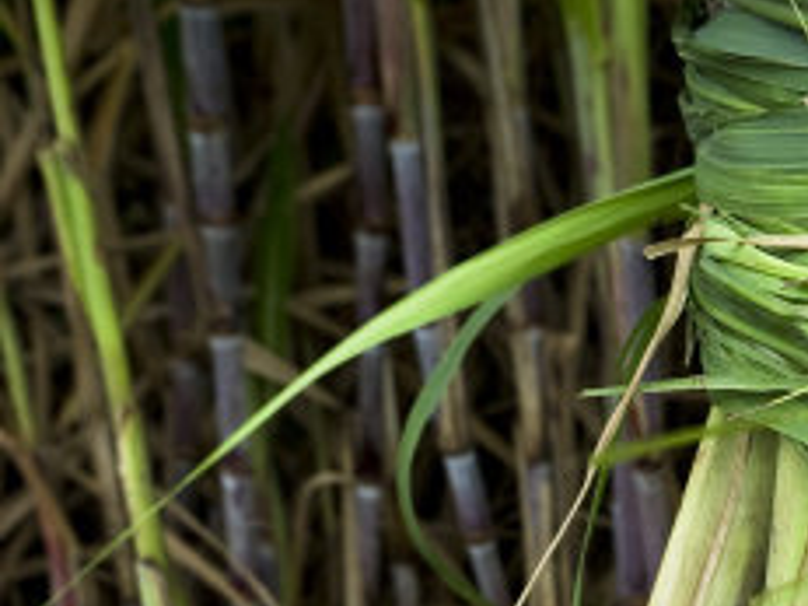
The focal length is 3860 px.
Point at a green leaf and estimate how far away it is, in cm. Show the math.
Position in the image: (473, 288)
Edge pixels: (176, 488), (687, 173)
Size in pixels = √((687 - 176)² + (488 - 173)²) = 600 px
Real size ≈ 19.5 cm
Distance = focal length · real size / size in pixels = 3860 · 19.5 / 600 = 125.5 cm
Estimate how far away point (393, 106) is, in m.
1.892
